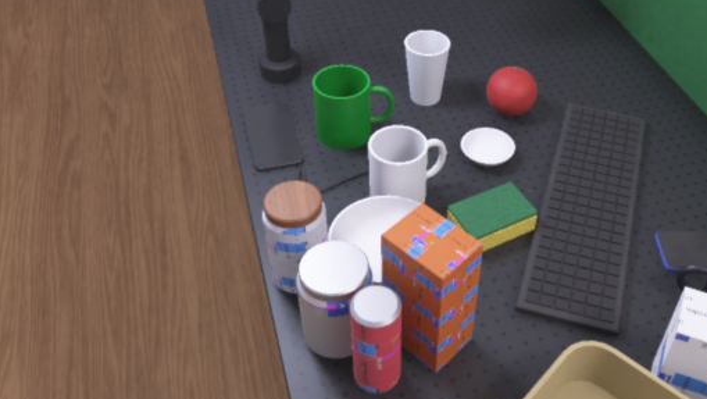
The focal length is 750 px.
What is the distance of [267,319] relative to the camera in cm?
204.0

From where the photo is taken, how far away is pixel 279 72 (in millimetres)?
1259

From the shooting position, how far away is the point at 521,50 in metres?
1.33

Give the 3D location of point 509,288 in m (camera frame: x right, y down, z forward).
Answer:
(0.201, 0.115, 0.957)

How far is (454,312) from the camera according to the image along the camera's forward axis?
82.3 cm

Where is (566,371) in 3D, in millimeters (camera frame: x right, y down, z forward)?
(239, 194, 829)

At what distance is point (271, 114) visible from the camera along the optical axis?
1209mm

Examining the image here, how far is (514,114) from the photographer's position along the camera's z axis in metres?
1.18

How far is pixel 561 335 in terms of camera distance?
0.90 m

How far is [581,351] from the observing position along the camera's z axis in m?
0.81

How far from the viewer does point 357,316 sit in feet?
2.55
